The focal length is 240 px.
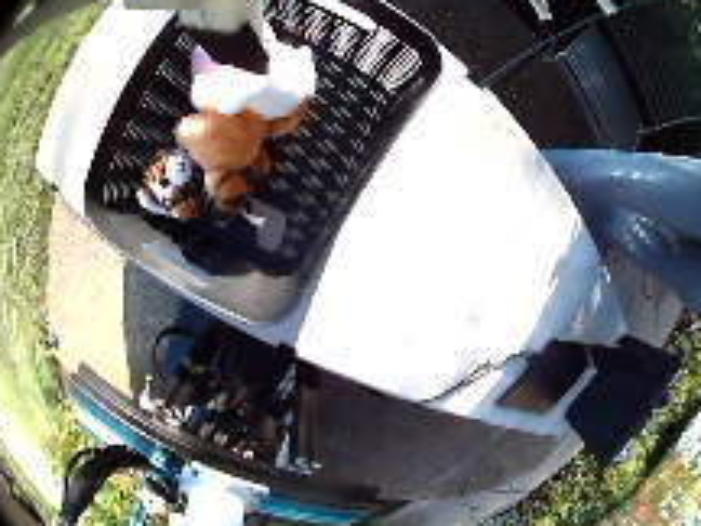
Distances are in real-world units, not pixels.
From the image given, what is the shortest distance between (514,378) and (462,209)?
50.1 centimetres

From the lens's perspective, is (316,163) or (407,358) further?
(407,358)

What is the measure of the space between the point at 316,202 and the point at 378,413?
1.239 meters

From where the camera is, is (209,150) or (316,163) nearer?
(209,150)

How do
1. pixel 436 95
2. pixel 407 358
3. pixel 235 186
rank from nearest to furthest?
pixel 235 186
pixel 436 95
pixel 407 358

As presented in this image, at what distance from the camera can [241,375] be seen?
55.5 cm

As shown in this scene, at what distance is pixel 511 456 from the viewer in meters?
1.578

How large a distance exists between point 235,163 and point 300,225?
136mm

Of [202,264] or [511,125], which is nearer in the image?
[202,264]

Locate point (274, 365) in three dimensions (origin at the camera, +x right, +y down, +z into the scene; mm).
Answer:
(-201, 263, 595)

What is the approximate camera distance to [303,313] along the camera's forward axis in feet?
1.356

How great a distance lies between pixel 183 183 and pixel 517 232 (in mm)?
550

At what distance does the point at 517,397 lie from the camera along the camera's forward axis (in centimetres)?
54.1

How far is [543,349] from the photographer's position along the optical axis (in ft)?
1.668

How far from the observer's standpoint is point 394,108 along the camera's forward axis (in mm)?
281

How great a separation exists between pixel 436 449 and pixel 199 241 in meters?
1.850

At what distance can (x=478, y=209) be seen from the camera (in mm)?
386

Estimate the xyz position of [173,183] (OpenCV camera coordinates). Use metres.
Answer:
(-0.216, -0.095, 0.251)

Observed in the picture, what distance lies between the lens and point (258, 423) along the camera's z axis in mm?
550

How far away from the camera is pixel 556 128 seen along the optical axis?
2.699ft

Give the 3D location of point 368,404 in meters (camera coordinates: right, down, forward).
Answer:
(0.081, 0.730, 1.152)

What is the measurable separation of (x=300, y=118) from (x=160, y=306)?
105.8 centimetres

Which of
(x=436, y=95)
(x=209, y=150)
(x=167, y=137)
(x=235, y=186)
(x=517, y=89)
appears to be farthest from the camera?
(x=517, y=89)
